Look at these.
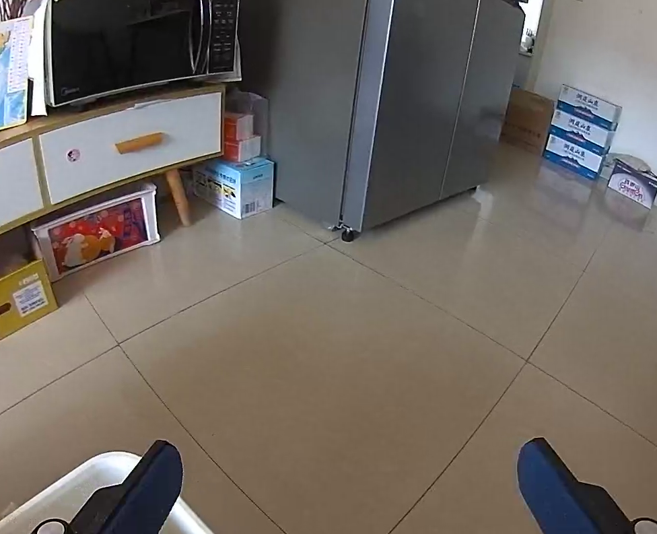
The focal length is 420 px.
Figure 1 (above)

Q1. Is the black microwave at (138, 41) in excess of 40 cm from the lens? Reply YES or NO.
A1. YES.

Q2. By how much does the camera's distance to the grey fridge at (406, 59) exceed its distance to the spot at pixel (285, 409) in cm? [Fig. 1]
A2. It's 25.5 cm deeper.

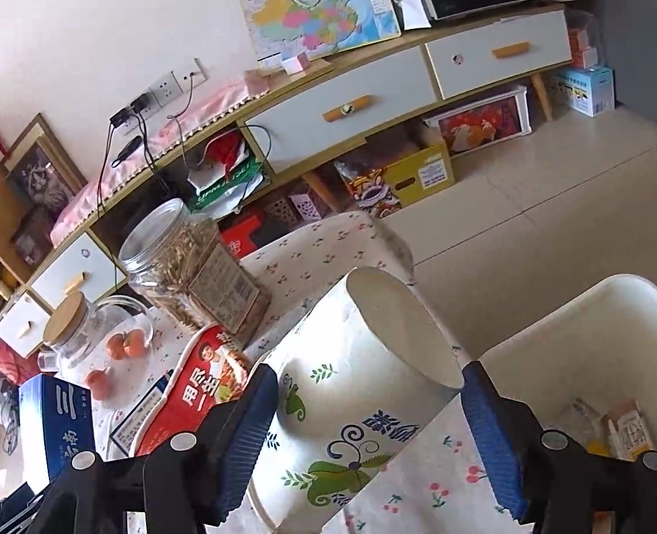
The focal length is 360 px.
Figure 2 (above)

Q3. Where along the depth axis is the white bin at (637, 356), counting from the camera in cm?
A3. It's 29.0 cm away.

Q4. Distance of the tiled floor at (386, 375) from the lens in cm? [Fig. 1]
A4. The camera is 72.7 cm from the tiled floor at (386, 375).

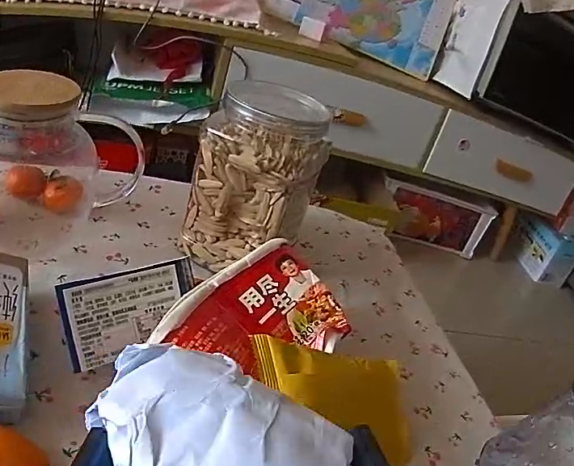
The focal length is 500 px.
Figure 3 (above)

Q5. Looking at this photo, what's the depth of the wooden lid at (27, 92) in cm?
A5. It's roughly 32.4 cm from the lens.

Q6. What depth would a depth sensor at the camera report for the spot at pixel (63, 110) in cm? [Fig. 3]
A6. The depth is 33.3 cm.

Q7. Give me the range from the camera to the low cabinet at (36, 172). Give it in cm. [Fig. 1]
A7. Around 71.8 cm.

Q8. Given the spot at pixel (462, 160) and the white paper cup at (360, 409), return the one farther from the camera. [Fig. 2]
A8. The spot at pixel (462, 160), it's more distant.

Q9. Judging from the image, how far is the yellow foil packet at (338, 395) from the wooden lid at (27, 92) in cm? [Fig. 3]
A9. I get 30.1 cm.

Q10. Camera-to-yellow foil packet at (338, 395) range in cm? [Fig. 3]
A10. 27.0 cm or so.

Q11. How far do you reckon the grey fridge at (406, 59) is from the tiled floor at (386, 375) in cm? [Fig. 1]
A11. They're about 72.1 cm apart.

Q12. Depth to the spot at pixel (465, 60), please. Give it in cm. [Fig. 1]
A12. Its depth is about 108.3 cm.

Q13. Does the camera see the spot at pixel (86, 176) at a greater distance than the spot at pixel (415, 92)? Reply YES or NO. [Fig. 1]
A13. NO.

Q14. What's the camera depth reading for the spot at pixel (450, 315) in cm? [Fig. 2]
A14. Looks like 65.7 cm.

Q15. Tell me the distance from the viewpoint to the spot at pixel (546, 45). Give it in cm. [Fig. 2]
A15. The camera is 76.1 cm from the spot at pixel (546, 45).

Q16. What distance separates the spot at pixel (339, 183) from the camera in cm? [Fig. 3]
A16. The depth is 120.3 cm.

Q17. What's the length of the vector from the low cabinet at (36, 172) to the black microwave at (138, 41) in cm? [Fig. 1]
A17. Straight line: 34.6 cm.

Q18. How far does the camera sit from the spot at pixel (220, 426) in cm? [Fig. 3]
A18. Its depth is about 8.8 cm.

